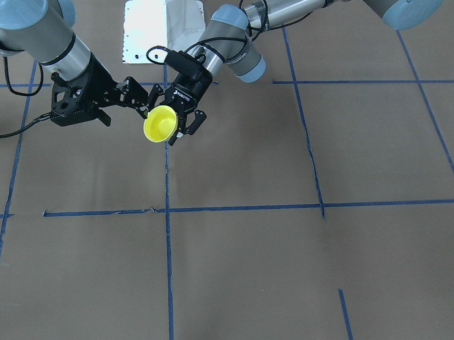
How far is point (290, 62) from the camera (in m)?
1.057
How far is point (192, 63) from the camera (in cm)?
72.3
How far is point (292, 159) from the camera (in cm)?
91.4
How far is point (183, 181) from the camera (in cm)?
87.1
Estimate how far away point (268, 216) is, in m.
0.845
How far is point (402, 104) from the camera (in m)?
1.012
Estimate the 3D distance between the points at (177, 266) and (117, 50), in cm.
69.6
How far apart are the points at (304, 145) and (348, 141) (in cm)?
13.2
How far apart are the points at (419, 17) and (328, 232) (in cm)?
54.4
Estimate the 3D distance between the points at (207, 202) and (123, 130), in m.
0.311
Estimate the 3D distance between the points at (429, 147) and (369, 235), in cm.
34.8
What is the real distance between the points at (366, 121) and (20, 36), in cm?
91.7
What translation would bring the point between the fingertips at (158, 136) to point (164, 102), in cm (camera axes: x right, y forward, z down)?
1.7, -1.6, -7.6
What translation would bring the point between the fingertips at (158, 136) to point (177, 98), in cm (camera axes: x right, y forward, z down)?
4.6, -1.7, -8.3
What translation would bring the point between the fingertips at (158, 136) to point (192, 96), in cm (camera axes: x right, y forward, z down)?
7.9, -2.5, -8.7
